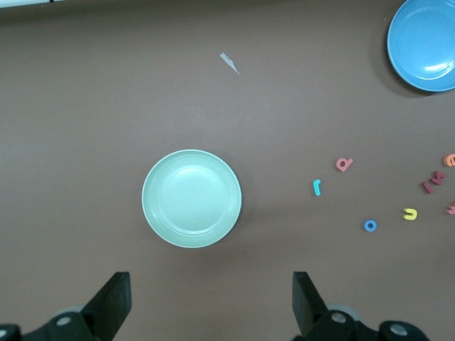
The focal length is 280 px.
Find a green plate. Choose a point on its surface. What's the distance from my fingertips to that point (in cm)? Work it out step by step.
Where the fingertips would meet: pixel (212, 277), depth: about 16.4 cm
Green plate: pixel (191, 198), depth: about 56.4 cm
Forward = object depth - fingertip depth = 56.4 - 16.4 = 40.0 cm
Right of the fingertips: about -6.8 cm
Down from the fingertips: about -1.1 cm
Total distance = sqrt(forward^2 + right^2 + down^2) = sqrt(40.0^2 + (-6.8)^2 + (-1.1)^2) = 40.6 cm
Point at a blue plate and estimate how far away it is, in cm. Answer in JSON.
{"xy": [423, 42], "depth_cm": 55.8}
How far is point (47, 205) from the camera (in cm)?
57.0
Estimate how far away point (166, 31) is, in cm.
55.4
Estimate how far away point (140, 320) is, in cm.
58.4
